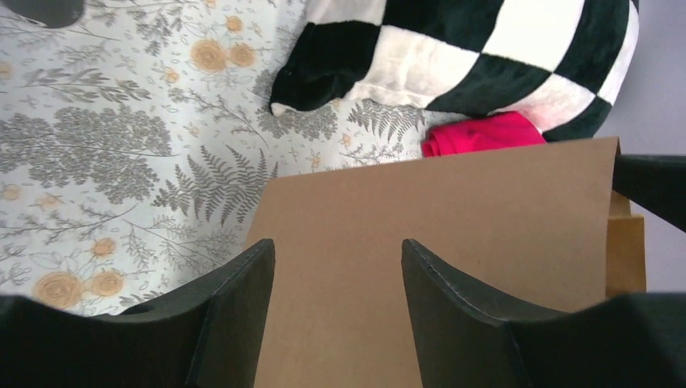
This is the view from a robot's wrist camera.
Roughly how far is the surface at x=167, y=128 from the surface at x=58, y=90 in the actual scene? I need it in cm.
Roughly 10 centimetres in a straight line.

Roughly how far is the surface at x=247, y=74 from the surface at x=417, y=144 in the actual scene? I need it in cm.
Roughly 30 centimetres in a straight line.

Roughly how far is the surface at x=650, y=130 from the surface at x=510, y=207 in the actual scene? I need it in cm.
Roughly 73 centimetres in a straight line.

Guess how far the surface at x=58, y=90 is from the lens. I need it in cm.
Close to 35 centimetres.

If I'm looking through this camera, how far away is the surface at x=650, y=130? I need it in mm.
Depth: 685 millimetres.

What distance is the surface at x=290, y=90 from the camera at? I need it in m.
Maybe 0.45 metres.

